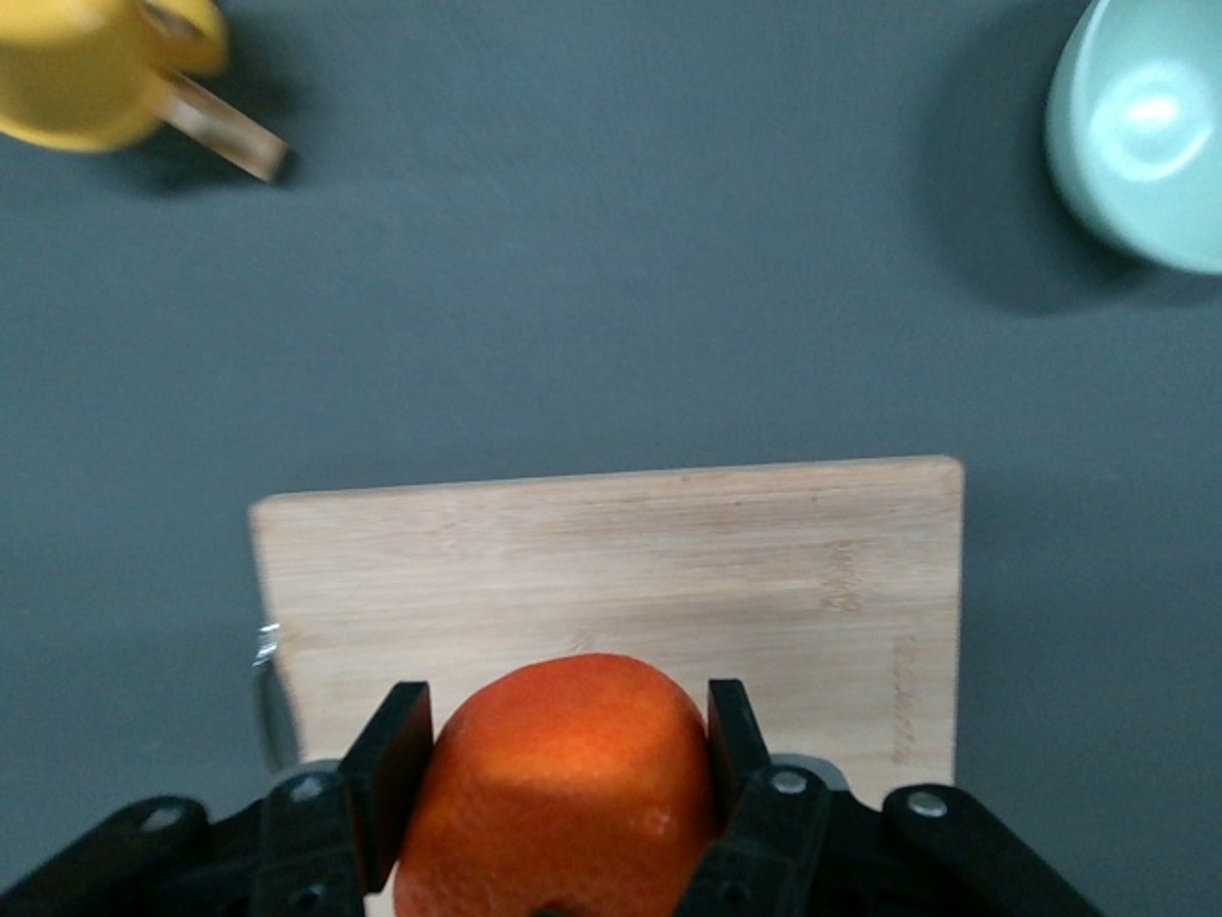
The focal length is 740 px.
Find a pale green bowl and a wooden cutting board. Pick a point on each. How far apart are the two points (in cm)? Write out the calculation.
Pale green bowl: pixel (1135, 104), depth: about 30.9 cm
Wooden cutting board: pixel (799, 581), depth: about 35.0 cm
Gap across the image: about 24.5 cm
Depth gap = 35.0 - 30.9 = 4.1 cm
Total distance = sqrt(gap across the image^2 + depth gap^2) = sqrt(24.5^2 + 4.1^2) = 24.8 cm
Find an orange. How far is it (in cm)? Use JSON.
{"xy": [566, 801], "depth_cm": 12.8}
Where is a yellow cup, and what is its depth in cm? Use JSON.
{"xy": [86, 65], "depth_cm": 24.2}
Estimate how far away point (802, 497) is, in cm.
34.3
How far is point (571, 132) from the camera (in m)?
0.324
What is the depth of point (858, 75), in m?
0.320
